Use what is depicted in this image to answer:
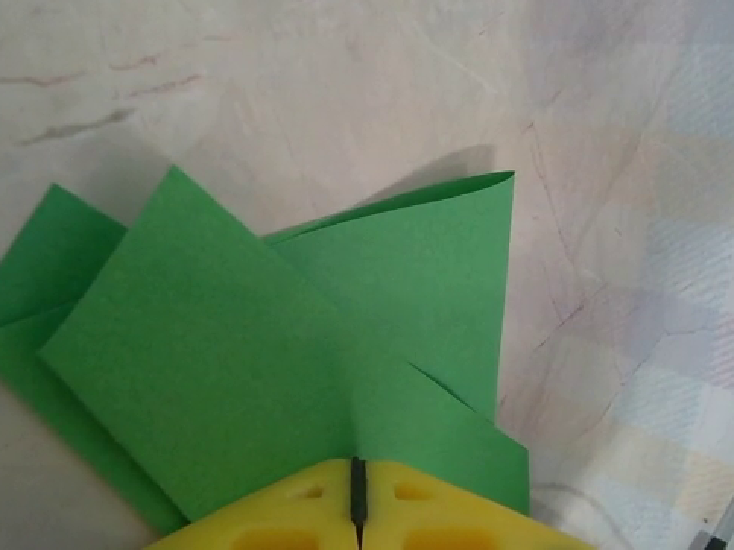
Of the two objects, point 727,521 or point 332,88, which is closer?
point 332,88

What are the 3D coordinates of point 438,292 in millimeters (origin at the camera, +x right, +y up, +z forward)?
(11, -3, 93)

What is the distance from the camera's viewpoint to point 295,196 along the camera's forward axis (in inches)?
2.89

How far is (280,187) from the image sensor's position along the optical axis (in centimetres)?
7.1

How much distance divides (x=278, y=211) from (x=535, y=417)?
0.100 m

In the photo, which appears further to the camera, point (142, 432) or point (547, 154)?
point (547, 154)

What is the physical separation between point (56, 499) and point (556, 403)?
12.5 centimetres

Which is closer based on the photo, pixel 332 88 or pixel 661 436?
pixel 332 88

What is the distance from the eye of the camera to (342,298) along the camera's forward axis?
80 millimetres

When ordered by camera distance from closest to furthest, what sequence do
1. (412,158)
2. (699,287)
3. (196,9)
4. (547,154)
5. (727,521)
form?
(196,9) < (412,158) < (547,154) < (699,287) < (727,521)

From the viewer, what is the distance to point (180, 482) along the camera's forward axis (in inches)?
2.69

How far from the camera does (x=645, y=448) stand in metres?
0.236

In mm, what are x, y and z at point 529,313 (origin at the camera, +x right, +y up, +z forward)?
(35, -8, 130)

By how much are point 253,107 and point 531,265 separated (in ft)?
0.251

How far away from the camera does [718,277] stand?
0.256 m

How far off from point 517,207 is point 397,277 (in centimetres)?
4.0

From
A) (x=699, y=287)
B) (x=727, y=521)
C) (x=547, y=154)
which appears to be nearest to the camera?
(x=547, y=154)

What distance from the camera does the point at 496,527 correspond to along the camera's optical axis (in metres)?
0.070

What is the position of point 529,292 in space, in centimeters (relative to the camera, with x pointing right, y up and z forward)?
(3.4, -0.4, 12.7)

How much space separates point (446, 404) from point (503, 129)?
0.159 ft

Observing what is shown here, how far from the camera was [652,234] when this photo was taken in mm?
177

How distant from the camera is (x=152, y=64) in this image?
0.184 feet

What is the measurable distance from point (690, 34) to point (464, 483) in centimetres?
13.3
